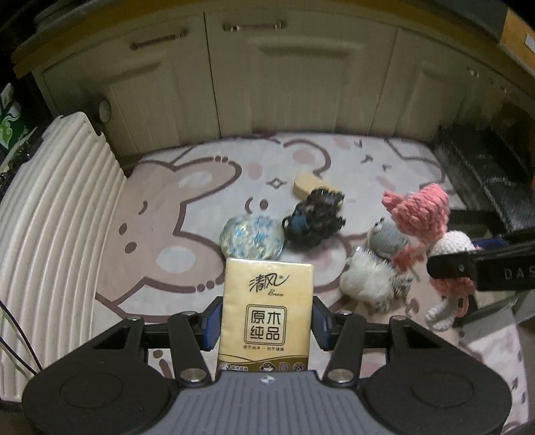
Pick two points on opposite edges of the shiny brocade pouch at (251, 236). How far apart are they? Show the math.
Physical size: about 9.0 cm
Edges: (220, 235), (284, 238)
Size in the image = sqrt((284 - 220)^2 + (238 - 235)^2) = 64 px
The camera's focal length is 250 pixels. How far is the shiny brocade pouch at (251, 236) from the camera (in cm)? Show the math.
Depth = focal length * physical size / size in the image = 250 * 9.0 / 64 = 35.2 cm
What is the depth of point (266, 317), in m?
0.131
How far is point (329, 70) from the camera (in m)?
0.383
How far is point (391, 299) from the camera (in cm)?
29.3
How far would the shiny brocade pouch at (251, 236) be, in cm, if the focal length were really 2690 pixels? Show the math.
Depth = focal length * physical size / size in the image = 2690 * 9.0 / 64 = 378.3 cm
